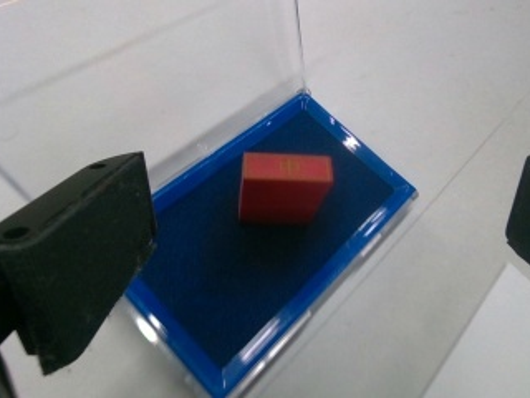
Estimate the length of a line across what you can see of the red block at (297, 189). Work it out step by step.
Physical size ~ 3.3 cm
Edges: (239, 189), (330, 189)
Size in pixels = 330 - 239 = 91 px
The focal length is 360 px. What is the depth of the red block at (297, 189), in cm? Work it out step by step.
Distance = focal length * physical size / size in pixels = 360 * 3.3 / 91 = 13.1 cm
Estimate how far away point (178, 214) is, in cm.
15.6
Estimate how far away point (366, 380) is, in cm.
15.4
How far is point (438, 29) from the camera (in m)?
0.28
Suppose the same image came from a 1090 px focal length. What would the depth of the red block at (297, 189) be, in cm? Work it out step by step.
Distance = focal length * physical size / size in pixels = 1090 * 3.3 / 91 = 39.5 cm
